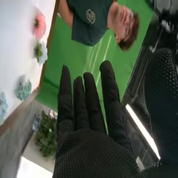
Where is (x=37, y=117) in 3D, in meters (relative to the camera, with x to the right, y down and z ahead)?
(-1.619, 0.517, 2.774)

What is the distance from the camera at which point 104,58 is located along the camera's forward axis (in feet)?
4.762

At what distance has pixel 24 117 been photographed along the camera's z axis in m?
2.216

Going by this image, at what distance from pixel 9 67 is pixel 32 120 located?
296.7 cm

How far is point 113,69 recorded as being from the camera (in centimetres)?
148.9

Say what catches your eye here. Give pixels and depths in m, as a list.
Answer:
- pink flower (39, 25): 0.265 m

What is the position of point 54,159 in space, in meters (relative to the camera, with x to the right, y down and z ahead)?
(-0.998, 1.126, 2.518)

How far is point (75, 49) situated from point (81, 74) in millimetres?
234

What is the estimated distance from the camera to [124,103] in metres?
2.906

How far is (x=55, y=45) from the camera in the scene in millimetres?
1338

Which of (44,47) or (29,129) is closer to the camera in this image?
(44,47)

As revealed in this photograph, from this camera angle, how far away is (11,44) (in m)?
0.204

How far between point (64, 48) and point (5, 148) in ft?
5.340

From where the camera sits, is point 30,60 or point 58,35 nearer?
point 30,60

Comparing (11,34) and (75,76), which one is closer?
(11,34)

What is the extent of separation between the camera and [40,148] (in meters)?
2.510

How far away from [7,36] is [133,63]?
1.612 meters

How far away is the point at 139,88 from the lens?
2.540 meters
